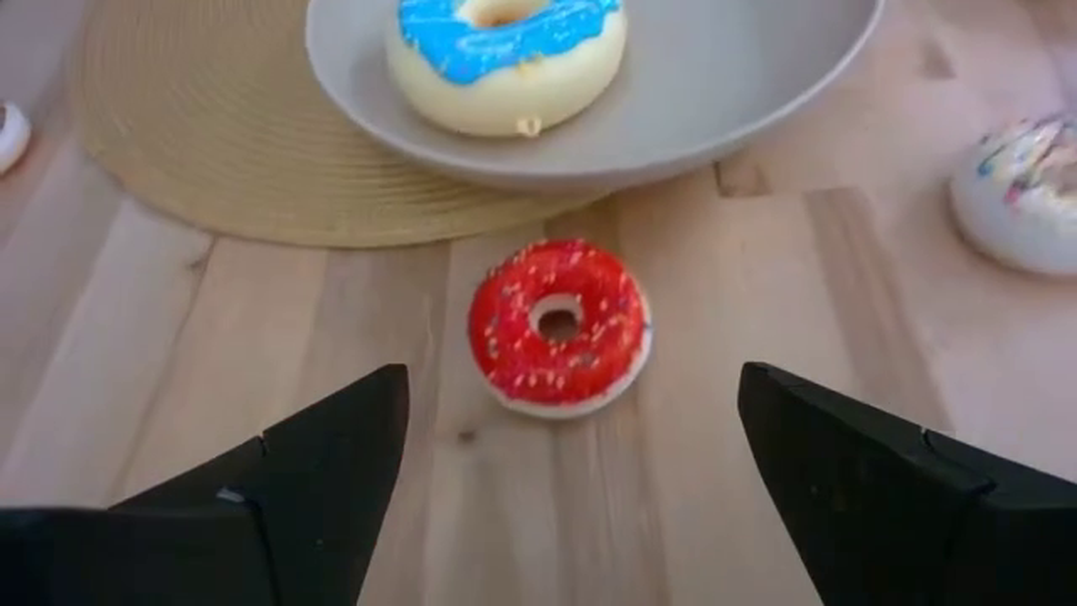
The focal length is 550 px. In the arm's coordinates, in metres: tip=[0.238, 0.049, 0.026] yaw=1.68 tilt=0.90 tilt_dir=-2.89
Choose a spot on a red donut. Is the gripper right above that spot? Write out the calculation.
Red donut: at (559, 325)
Spot straight below the gripper: (605, 449)
Gap right in the image ≈ -0.010 m
Gap up in the image ≈ 0.033 m
Image right, in the arm's axes = (cos(yaw), sin(yaw)) = (cos(1.68), sin(1.68)) = (-0.109, 0.994)
Image up, in the arm's axes = (-sin(yaw), cos(yaw)) = (-0.994, -0.109)
Move = gap right × image right + gap up × image up = -0.010 × (-0.109, 0.994) + 0.033 × (-0.994, -0.109) = (-0.032, -0.014) m
New position = tip + move = (0.238, 0.049) + (-0.032, -0.014) = (0.206, 0.035) m
Distance to move = √((-0.032)² + (-0.014)²) = 0.035 m
Lined up (within 0.02 m)? 0.035 ≥ 0.02, so no
